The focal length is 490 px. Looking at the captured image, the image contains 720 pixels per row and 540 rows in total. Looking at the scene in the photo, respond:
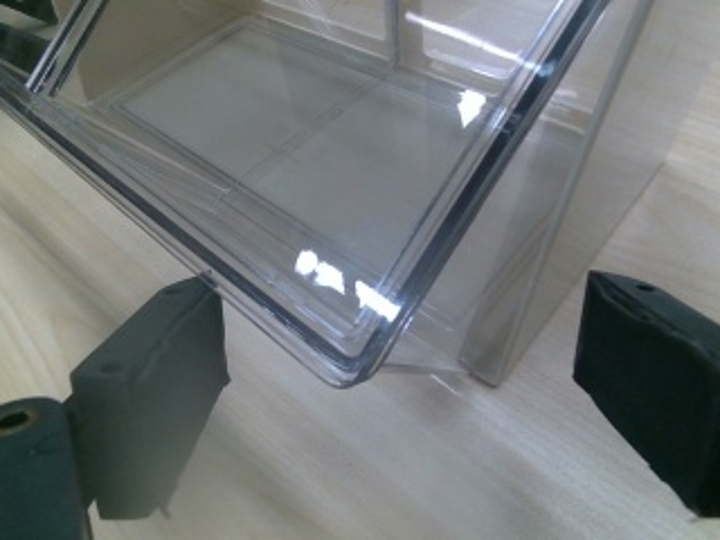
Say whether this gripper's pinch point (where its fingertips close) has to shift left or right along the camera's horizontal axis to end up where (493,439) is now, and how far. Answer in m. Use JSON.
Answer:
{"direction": "right", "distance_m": 0.031}

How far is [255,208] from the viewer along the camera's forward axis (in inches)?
8.26

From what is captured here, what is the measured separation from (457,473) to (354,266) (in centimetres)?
8.1

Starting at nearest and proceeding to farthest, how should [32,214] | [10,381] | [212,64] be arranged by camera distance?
[10,381] → [32,214] → [212,64]

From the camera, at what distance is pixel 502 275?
129mm

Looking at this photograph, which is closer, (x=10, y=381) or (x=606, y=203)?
(x=606, y=203)

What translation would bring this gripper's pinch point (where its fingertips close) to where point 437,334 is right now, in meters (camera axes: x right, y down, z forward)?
(0.017, 0.015, 0.052)

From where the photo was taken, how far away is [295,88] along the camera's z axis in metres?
0.259

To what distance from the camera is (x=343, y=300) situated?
178 mm

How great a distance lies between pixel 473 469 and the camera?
0.139 m

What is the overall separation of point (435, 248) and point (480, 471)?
0.300ft

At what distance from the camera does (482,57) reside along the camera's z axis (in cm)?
25.3

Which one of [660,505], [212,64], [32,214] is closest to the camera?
[660,505]

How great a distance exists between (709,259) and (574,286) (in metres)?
0.048

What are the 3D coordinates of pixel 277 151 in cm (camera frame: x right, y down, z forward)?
(-3.9, -5.6, 23.0)

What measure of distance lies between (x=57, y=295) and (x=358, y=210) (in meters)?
0.128

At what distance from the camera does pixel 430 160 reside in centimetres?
21.4

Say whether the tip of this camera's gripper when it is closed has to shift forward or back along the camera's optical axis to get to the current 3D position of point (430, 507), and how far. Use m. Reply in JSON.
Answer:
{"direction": "forward", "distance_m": 0.023}

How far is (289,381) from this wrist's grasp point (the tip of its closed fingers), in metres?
0.068

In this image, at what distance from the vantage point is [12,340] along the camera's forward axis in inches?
7.41

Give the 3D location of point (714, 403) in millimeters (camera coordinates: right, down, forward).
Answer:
(49, 18, 67)

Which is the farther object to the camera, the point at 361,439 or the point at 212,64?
the point at 212,64

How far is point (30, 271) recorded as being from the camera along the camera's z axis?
8.23 inches

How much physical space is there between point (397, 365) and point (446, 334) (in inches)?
0.79

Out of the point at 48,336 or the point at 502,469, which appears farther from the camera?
the point at 48,336

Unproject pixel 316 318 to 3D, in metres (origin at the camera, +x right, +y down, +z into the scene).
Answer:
(-0.007, 0.008, 0.080)

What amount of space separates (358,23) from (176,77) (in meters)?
0.112
